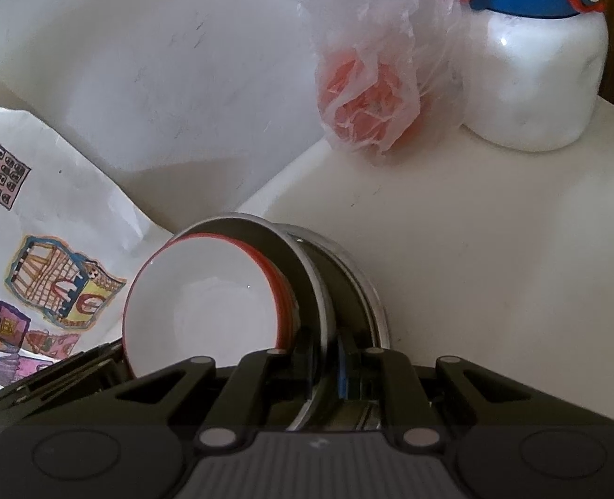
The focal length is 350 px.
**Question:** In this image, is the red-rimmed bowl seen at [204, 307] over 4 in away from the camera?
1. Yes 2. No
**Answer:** 1.

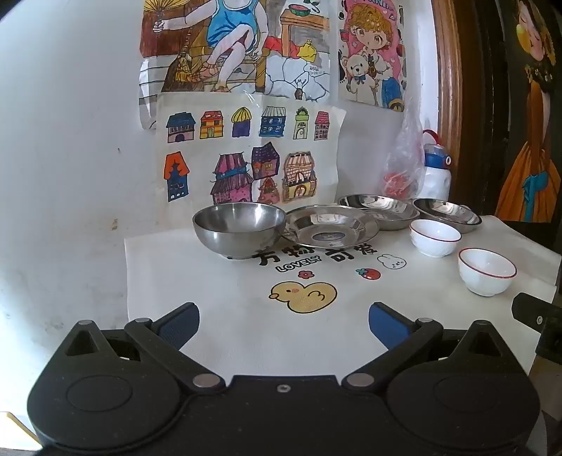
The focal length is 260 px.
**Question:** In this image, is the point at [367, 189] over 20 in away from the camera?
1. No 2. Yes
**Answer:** 2.

